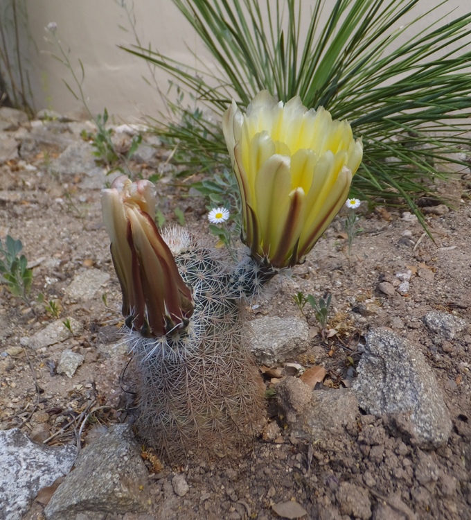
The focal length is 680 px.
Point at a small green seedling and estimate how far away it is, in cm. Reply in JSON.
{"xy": [321, 308], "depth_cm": 52.5}
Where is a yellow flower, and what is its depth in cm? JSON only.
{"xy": [289, 173], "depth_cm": 34.7}
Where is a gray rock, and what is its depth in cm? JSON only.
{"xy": [401, 387], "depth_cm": 44.7}
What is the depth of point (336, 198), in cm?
36.1
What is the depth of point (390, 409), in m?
0.443
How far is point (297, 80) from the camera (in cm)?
66.8
